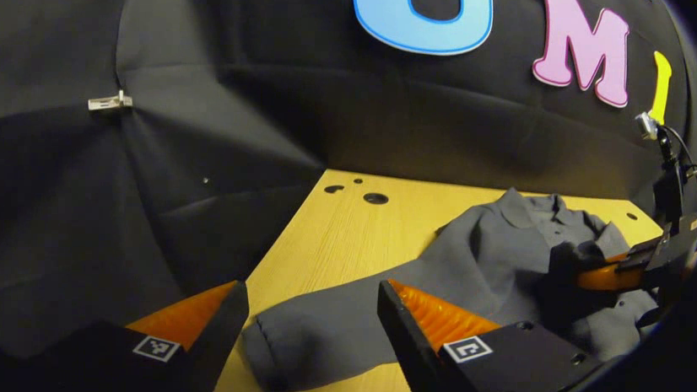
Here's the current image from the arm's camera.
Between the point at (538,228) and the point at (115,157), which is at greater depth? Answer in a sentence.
In this photo, of the point at (538,228) and the point at (115,157), the more distant one is the point at (538,228).
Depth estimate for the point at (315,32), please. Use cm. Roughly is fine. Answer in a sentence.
The distance from the camera to the point at (315,32) is 43 cm.
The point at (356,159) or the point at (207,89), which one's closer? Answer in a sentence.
When the point at (207,89) and the point at (356,159) are compared by distance to the camera, the closer is the point at (207,89).
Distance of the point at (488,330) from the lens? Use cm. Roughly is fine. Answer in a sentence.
The camera sees the point at (488,330) at a depth of 9 cm.
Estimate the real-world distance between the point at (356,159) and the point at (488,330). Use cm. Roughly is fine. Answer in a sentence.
The point at (356,159) and the point at (488,330) are 59 cm apart.
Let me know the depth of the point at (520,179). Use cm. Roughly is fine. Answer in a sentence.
Judging by eye, the point at (520,179) is 62 cm from the camera.
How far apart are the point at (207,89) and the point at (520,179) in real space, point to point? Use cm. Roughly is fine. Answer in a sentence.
The real-world distance between the point at (207,89) and the point at (520,179) is approximately 81 cm.
